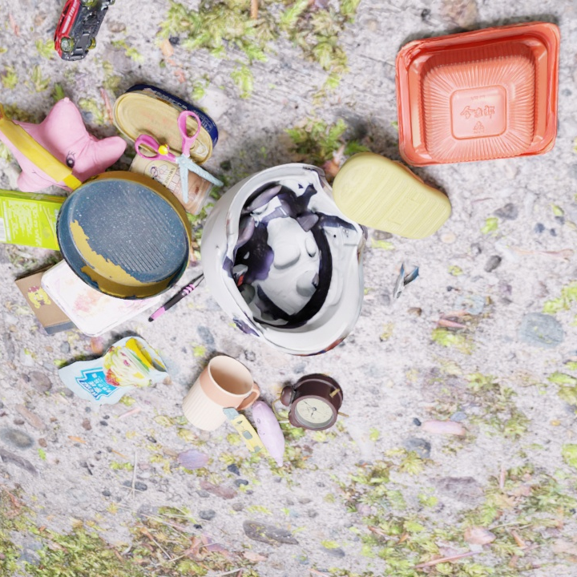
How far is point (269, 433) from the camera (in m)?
1.224
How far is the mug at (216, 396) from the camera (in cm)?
123.4
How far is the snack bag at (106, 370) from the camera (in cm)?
129.6
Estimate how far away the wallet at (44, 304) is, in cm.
124.3
